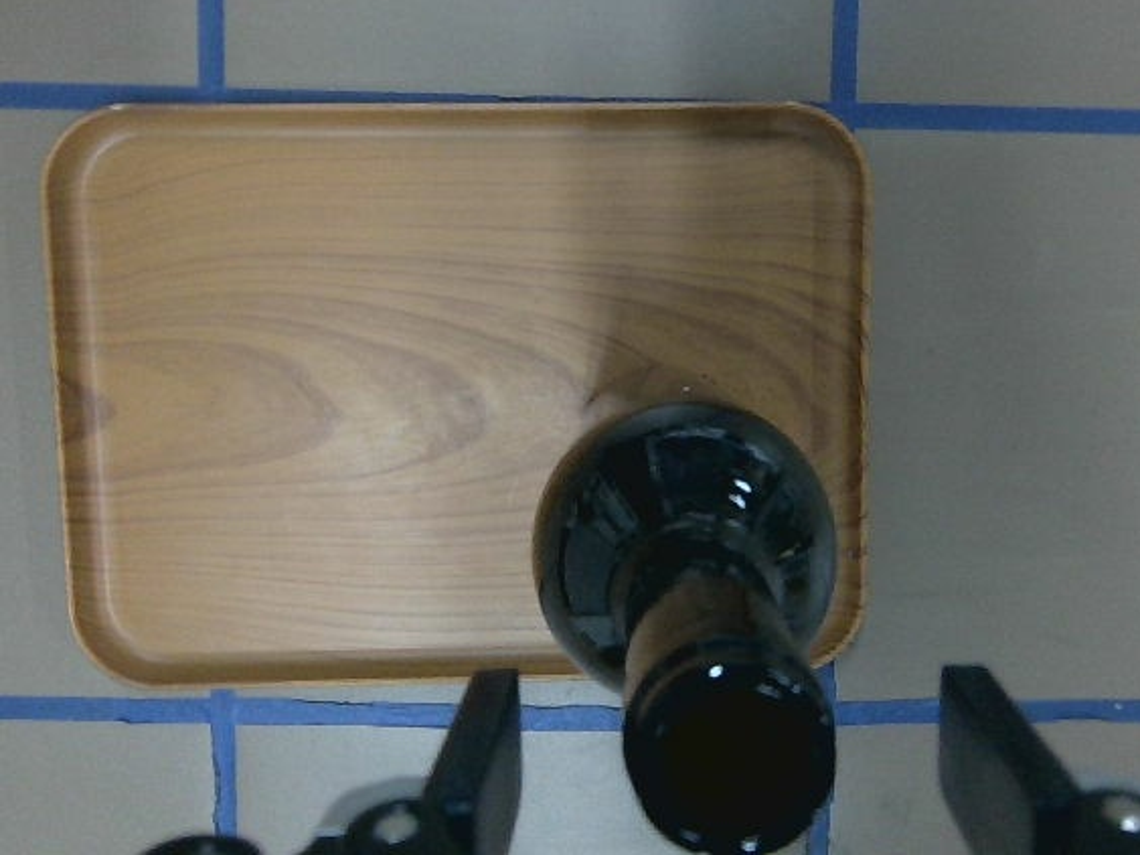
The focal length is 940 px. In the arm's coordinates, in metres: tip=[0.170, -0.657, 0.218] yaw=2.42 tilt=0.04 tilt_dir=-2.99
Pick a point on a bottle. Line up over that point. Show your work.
Bottle: pixel (685, 541)
Going straight down, the gripper lands at: (725, 708)
Gap right in the image: about -0.005 m
Gap up in the image: about 0.019 m
Image right, in the arm's axes = (cos(yaw), sin(yaw)) = (cos(2.42), sin(2.42)) = (-0.751, 0.661)
Image up, in the arm's axes = (-sin(yaw), cos(yaw)) = (-0.661, -0.751)
Move = gap right * image right + gap up * image up = -0.005 * (-0.751, 0.661) + 0.019 * (-0.661, -0.751) = (-0.009, -0.018) m
Target = tip + move = (0.170, -0.657) + (-0.009, -0.018) = (0.161, -0.675) m
Distance to move = sqrt((-0.009)^2 + (-0.018)^2) = 0.02012 m
Lined up already (within 0.02 m)? 0.02012 >= 0.02, so no
